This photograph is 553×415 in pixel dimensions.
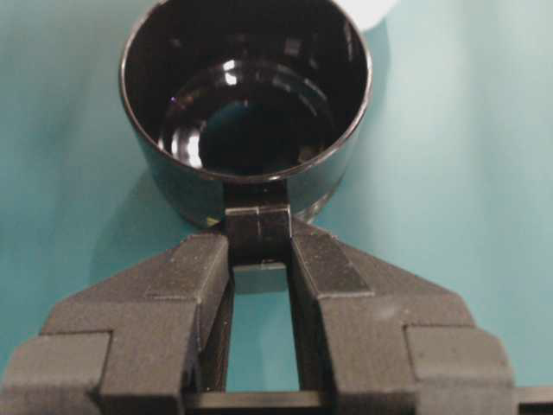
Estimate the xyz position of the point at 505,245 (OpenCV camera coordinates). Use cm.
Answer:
(8.7, 1.5, 20.1)

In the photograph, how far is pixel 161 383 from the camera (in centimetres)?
8.3

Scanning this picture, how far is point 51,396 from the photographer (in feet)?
0.276

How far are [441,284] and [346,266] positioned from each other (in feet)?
0.292

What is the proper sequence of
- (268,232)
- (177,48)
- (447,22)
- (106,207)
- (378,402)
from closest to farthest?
(378,402) → (268,232) → (177,48) → (106,207) → (447,22)

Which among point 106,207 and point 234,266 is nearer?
point 234,266

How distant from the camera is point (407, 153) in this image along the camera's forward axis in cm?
21.5

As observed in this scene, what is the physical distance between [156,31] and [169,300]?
0.354ft

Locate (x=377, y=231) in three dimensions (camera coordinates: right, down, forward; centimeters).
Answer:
(4.1, 1.0, 20.4)

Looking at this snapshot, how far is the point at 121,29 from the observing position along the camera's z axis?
238 millimetres

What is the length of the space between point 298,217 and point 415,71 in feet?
0.305

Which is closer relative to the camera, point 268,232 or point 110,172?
point 268,232

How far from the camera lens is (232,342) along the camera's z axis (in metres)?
0.191

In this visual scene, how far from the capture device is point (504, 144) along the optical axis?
215 mm

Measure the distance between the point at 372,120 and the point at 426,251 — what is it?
0.056 metres

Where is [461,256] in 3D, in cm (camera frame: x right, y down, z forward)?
(7.1, 1.9, 20.0)

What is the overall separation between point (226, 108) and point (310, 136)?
0.033 metres

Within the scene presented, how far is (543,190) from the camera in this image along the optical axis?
208 mm

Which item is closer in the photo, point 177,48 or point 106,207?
point 177,48

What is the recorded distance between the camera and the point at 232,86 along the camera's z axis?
20.8 centimetres

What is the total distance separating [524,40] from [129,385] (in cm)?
21.9

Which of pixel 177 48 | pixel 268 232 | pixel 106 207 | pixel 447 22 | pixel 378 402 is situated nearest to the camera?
pixel 378 402

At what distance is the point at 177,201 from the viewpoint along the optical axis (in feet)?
0.574
